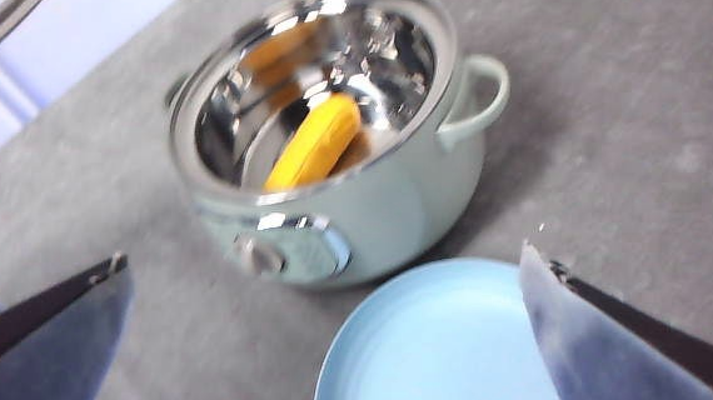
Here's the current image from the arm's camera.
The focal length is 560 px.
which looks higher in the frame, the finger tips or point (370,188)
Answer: Point (370,188)
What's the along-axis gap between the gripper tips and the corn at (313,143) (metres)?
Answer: 0.325 metres
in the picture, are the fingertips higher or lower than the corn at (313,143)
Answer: Lower
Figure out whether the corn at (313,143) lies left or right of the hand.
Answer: Left
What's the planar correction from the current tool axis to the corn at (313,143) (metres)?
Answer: 0.014 metres left and 0.083 metres down
